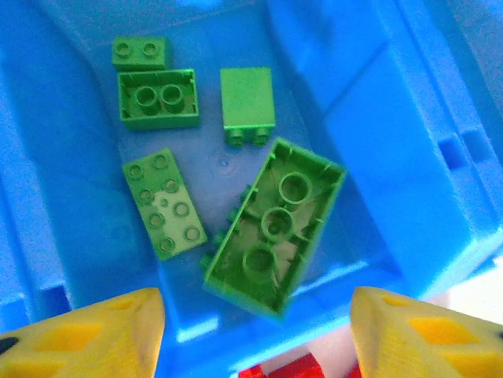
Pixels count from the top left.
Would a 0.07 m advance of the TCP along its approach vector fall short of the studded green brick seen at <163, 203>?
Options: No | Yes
Yes
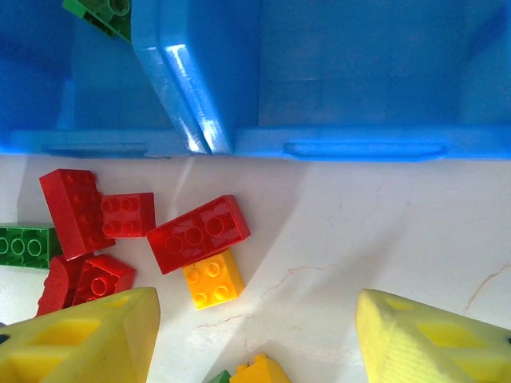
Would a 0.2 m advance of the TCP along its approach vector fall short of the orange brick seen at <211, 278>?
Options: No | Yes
No
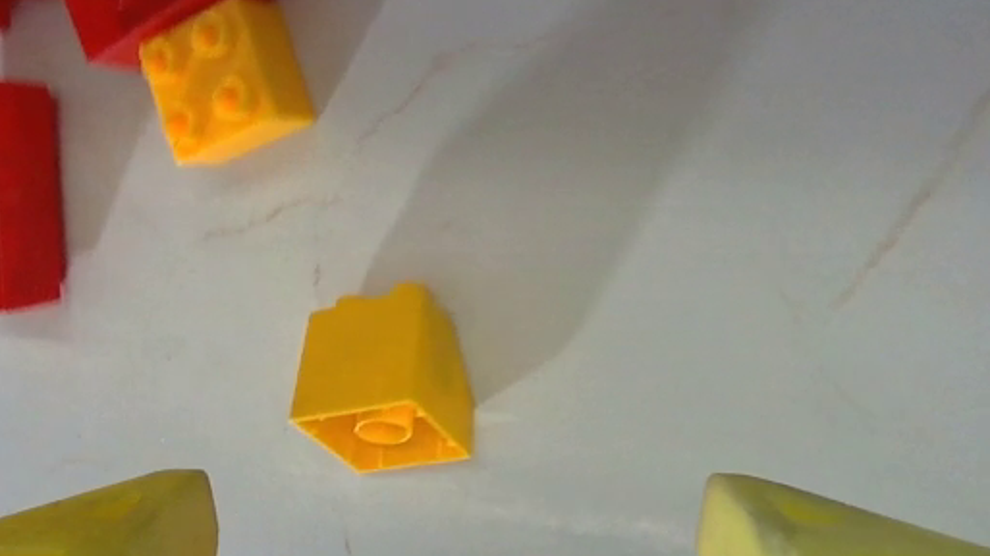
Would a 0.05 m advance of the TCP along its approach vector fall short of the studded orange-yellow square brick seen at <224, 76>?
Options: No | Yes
Yes
